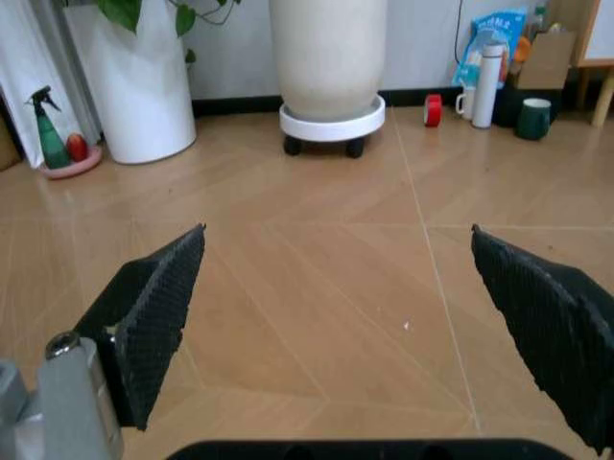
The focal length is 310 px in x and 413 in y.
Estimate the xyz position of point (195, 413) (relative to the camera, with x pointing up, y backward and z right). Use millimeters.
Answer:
(-200, -449, -159)

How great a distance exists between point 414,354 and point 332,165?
625mm

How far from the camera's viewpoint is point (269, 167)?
1062 millimetres

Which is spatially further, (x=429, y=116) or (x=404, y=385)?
(x=429, y=116)

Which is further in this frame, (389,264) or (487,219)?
(487,219)

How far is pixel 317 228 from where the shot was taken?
2.509 ft

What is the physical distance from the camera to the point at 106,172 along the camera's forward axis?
1.16 meters

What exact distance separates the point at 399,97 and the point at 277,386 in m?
1.23

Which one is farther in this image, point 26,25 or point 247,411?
point 26,25

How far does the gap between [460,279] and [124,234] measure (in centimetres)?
82.1

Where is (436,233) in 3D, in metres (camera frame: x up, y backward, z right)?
(-0.004, -0.709, 0.305)

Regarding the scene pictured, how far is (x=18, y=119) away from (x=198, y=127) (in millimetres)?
651

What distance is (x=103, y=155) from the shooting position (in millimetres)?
1290

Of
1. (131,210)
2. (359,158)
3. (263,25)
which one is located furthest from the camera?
(263,25)

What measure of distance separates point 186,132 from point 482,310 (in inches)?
45.30

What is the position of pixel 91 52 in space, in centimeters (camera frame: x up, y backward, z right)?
(45.7, -104.2, -72.4)

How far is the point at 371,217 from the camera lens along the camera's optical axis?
78.2cm

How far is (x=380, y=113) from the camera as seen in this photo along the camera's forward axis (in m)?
1.05

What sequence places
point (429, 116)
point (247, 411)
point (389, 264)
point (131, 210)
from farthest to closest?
point (429, 116) > point (131, 210) > point (389, 264) > point (247, 411)

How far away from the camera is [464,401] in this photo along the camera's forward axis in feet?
1.40

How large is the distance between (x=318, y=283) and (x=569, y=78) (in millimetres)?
1337

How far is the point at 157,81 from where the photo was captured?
3.669 feet

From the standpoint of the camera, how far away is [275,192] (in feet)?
3.03
